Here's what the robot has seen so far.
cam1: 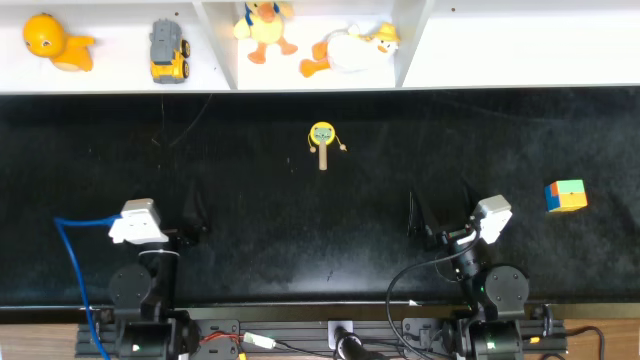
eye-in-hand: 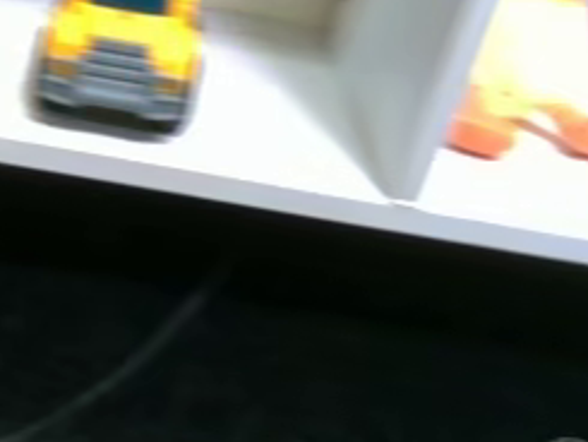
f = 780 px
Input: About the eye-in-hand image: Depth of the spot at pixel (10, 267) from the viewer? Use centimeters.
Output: 35.9
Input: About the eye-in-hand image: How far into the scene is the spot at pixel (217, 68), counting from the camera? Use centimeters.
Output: 38.3
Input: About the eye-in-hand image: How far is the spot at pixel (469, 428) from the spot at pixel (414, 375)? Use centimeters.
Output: 3.4
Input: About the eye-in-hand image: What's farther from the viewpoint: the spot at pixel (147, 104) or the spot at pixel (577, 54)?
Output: spot at pixel (577, 54)
